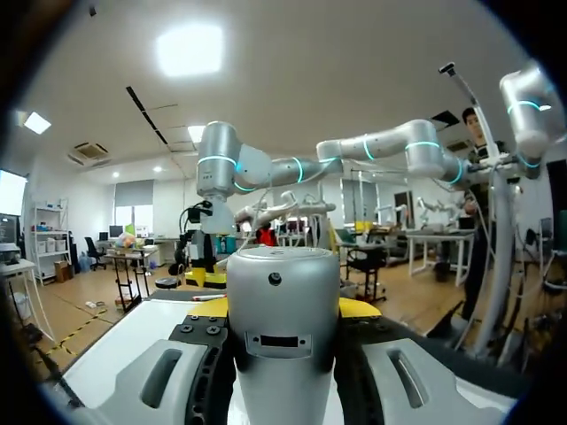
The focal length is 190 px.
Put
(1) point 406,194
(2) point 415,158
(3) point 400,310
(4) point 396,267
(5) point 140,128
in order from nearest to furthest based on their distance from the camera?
(2) point 415,158 → (3) point 400,310 → (5) point 140,128 → (4) point 396,267 → (1) point 406,194

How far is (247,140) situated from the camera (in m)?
3.303

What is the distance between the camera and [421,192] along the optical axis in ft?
14.056

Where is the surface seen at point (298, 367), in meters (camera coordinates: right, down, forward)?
(0.004, 0.063, 0.061)

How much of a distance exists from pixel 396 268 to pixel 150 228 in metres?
5.831

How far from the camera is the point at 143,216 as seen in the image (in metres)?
3.788

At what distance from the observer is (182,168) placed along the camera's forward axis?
3.971 metres

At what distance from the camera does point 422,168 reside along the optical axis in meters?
0.443

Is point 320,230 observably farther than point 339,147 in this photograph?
Yes

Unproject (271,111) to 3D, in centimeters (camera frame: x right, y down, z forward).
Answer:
(-24.1, -158.5, 242.0)

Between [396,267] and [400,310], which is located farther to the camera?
[396,267]

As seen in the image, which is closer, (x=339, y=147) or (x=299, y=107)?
(x=339, y=147)

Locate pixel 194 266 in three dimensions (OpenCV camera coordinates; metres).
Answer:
(-0.206, 0.104, 0.369)

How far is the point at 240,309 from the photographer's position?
0.070 m

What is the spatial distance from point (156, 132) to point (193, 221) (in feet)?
10.243

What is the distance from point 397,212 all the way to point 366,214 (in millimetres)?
1102

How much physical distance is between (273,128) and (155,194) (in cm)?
342.2

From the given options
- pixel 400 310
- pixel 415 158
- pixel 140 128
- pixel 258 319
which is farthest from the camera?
pixel 140 128

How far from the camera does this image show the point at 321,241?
2.299 metres

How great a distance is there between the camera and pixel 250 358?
6.5 centimetres

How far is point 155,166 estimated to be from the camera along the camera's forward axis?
136.47 inches

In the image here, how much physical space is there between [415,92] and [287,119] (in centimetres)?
198.6

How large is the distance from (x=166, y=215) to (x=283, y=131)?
345.9 cm
